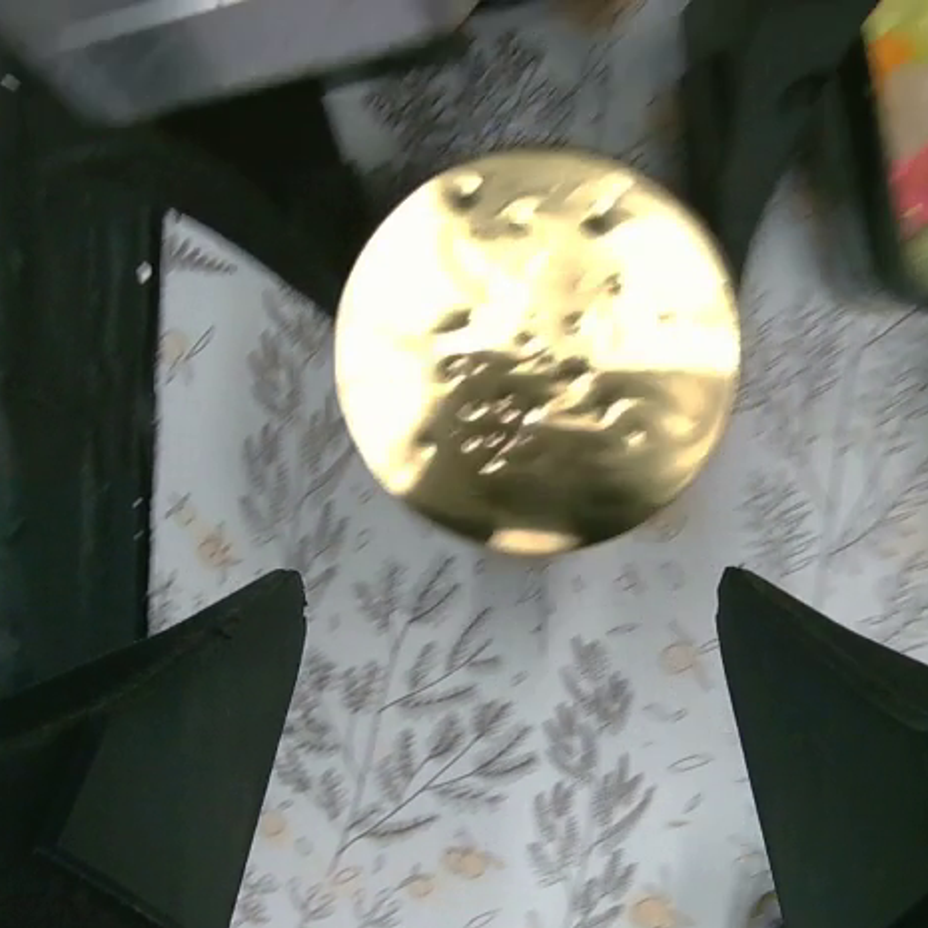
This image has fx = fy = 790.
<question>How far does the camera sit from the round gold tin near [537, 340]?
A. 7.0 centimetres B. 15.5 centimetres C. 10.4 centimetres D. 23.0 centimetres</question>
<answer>B</answer>
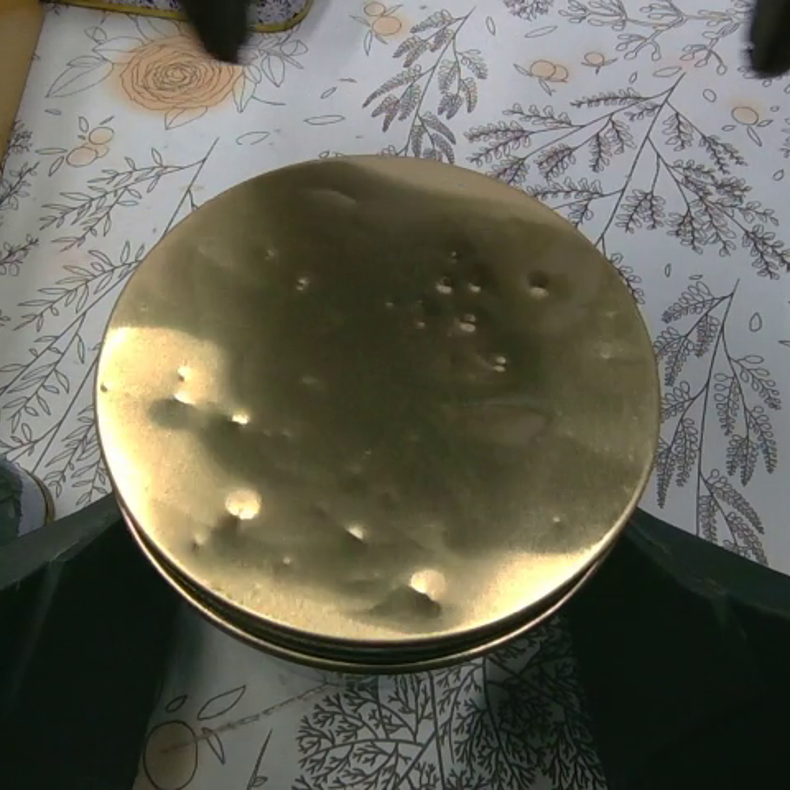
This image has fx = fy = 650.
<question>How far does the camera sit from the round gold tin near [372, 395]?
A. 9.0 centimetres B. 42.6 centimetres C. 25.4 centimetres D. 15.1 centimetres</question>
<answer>A</answer>
